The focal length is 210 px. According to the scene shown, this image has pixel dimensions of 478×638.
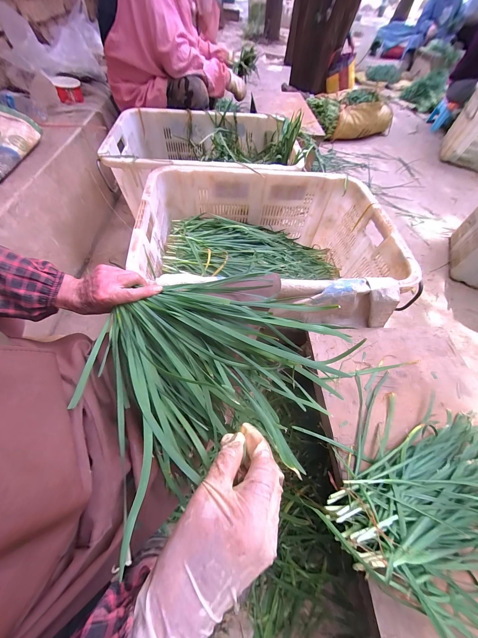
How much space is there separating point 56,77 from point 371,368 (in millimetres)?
1504

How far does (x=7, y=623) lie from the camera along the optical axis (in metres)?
0.158

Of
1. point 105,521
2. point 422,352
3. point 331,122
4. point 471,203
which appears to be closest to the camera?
point 105,521

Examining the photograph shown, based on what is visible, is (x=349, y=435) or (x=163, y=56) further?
(x=163, y=56)

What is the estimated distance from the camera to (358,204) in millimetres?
721

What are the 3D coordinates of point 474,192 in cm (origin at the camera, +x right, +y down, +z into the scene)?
(146.1, -78.3, 133.0)

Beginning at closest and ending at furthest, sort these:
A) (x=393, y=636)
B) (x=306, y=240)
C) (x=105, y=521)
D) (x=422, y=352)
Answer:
(x=105, y=521) < (x=393, y=636) < (x=422, y=352) < (x=306, y=240)

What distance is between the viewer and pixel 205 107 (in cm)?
91.9

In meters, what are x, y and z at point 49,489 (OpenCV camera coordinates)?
(-0.140, 0.127, 0.159)

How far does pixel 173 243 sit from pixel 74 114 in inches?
30.54

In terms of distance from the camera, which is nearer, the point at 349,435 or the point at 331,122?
the point at 349,435

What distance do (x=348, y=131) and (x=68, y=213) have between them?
79.75 inches

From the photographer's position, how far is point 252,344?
264mm

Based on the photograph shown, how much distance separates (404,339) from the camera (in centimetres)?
51.1

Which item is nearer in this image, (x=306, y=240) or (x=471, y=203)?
(x=306, y=240)

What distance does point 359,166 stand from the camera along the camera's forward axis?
149.6 centimetres

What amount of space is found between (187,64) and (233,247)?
0.740m

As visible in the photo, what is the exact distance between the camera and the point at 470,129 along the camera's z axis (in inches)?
56.10

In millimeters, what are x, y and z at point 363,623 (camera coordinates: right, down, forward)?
(263, 642, 453)

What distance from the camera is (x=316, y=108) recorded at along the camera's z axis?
1644mm

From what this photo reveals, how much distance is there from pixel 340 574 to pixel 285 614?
0.144 meters

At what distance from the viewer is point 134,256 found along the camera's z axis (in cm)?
45.8

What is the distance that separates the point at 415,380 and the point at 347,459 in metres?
0.234
